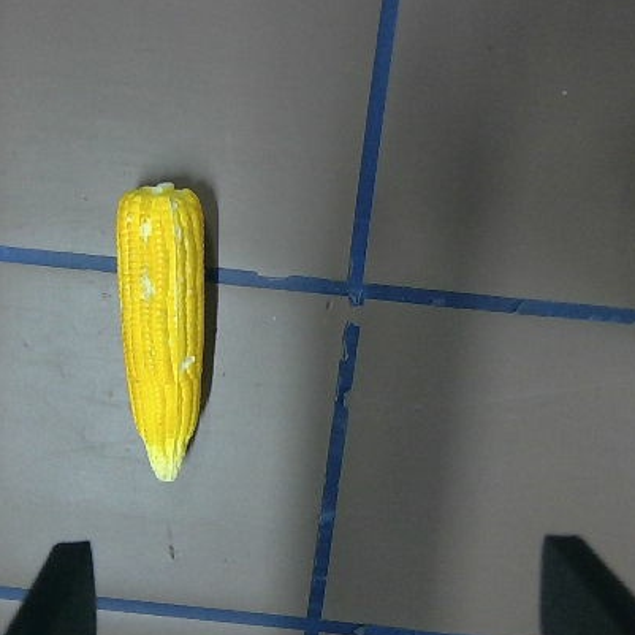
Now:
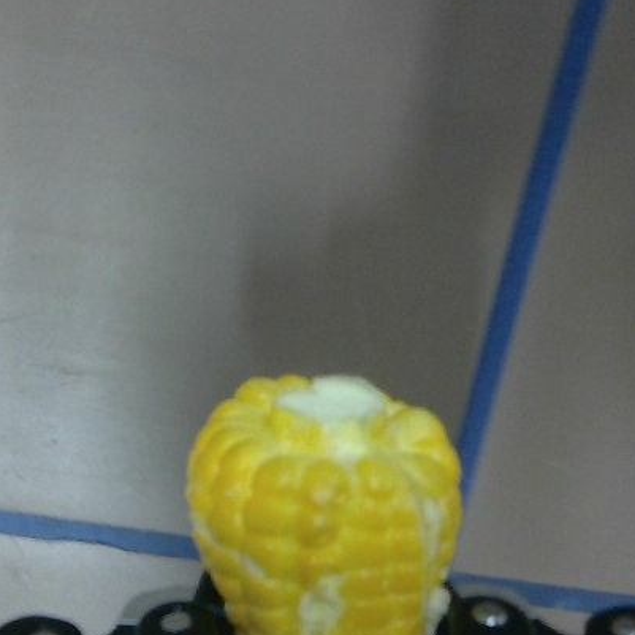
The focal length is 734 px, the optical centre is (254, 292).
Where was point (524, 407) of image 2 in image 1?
[393, 170]
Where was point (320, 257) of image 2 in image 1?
[265, 85]
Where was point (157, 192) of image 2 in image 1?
[170, 54]
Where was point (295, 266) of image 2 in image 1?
[251, 92]
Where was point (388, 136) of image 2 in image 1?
[298, 12]
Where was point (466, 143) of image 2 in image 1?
[342, 12]
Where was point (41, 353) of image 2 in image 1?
[111, 154]
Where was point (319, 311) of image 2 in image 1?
[267, 118]
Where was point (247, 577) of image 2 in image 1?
moved
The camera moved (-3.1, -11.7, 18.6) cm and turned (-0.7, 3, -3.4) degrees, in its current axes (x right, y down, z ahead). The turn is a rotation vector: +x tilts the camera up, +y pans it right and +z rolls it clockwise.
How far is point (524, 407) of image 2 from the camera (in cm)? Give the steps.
Match in image 1: (393, 170)
Lens distortion: small
With the camera's turn undone = (393, 170) rotated by (0.7, -3, 3.4) degrees = (361, 169)
Parallax in y = 169 - 407 = -238 px
Pixels from centre = 169 - 292 = -123 px
Depth = (focal length × move down - pixels from centre × move ahead) / parallax = (734 × (-11.7) - (-123) × 18.6) / (-238) = (-8587.8 - (-2287.8)) / (-238) = -6300 / (-238) = 26.5 cm
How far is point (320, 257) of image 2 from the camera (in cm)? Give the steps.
Match in image 1: (265, 85)
Lens distortion: small
With the camera's turn undone = (265, 85) rotated by (0.7, -3, 3.4) degrees = (239, 75)
Parallax in y = 75 - 257 = -182 px
Pixels from centre = 75 - 292 = -217 px
Depth = (focal length × move down - pixels from centre × move ahead) / parallax = (734 × (-11.7) - (-217) × 18.6) / (-182) = (-8587.8 - (-4036.2)) / (-182) = -4551.6 / (-182) = 25.0 cm
